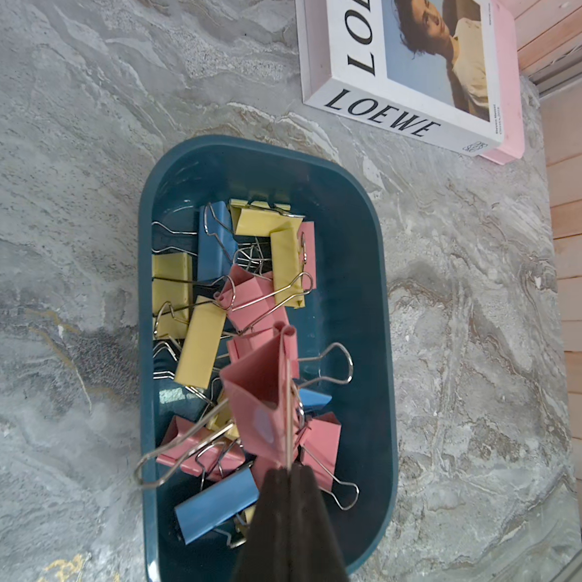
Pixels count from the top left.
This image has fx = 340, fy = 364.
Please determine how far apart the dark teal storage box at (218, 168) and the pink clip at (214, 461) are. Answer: My estimate is 16.9 cm.
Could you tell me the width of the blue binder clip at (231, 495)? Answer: That'd be about 2.2 cm.
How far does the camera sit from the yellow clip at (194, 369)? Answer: 20.6 cm.
